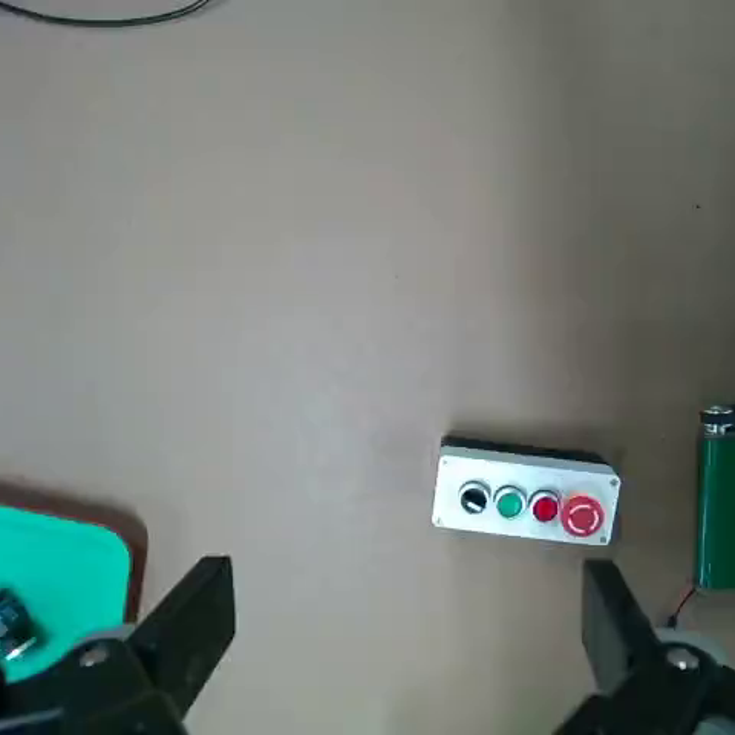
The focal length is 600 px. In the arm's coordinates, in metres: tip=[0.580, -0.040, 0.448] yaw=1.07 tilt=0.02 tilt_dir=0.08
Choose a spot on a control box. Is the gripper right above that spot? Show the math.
Control box: pixel (496, 489)
Going straight down, the gripper lands at: (437, 361)
Gap right in the image ~ 0.057 m
Gap up in the image ~ -0.112 m
Image right, in the arm's axes = (cos(yaw), sin(yaw)) = (cos(1.07), sin(1.07)) = (0.480, 0.877)
Image up, in the arm's axes = (-sin(yaw), cos(yaw)) = (-0.877, 0.480)
Move = gap right * image right + gap up * image up = 0.057 * (0.480, 0.877) + (-0.112) * (-0.877, 0.480) = (0.126, -0.004) m
Goal = tip + move = (0.580, -0.040) + (0.126, -0.004) = (0.706, -0.044) m
Distance to move = sqrt(0.126**2 + (-0.004)**2) = 0.126 m
Lined up (within 0.02 m)? 0.126 >= 0.02, so no
